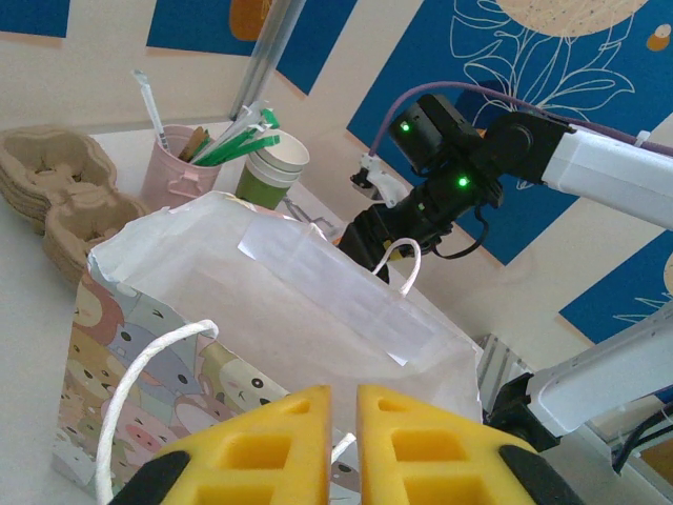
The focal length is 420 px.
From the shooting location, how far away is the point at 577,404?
0.445m

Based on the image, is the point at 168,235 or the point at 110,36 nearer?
the point at 168,235

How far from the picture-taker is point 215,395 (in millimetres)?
200

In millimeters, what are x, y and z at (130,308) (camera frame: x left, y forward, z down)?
(97, 194, 27)

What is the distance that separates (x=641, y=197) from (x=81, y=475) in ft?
1.714

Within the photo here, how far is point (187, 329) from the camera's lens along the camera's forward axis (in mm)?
166

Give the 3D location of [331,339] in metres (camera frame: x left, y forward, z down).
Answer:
(0.004, 0.312, 0.066)

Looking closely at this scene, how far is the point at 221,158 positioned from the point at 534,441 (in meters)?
0.512

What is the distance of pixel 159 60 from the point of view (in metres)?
0.699

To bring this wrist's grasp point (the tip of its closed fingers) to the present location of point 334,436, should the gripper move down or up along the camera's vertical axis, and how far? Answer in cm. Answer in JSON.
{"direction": "down", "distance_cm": 4.7}

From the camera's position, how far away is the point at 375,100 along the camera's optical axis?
0.803 m

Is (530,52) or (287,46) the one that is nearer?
(530,52)

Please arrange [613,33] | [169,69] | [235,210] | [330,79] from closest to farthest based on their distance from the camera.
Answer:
[235,210] < [613,33] < [169,69] < [330,79]

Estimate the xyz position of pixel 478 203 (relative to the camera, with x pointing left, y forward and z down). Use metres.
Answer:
(-0.150, 0.438, -0.051)

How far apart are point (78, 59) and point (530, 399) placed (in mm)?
755

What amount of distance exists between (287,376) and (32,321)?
279 millimetres

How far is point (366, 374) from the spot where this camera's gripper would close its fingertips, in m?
0.227

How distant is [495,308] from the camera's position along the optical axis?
81.2cm

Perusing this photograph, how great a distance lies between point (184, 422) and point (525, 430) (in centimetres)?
40.7

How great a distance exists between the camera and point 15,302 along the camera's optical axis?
41.4 cm

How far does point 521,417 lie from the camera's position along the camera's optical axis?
475 millimetres

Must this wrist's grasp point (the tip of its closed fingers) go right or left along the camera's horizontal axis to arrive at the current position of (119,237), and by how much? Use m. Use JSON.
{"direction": "left", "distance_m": 0.109}

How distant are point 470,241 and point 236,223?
60.3 cm

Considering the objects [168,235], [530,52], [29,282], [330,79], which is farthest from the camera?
[330,79]

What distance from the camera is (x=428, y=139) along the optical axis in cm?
43.0

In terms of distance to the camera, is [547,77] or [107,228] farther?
[547,77]

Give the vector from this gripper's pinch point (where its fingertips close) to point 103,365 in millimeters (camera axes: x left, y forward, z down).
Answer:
(129, 130, 27)
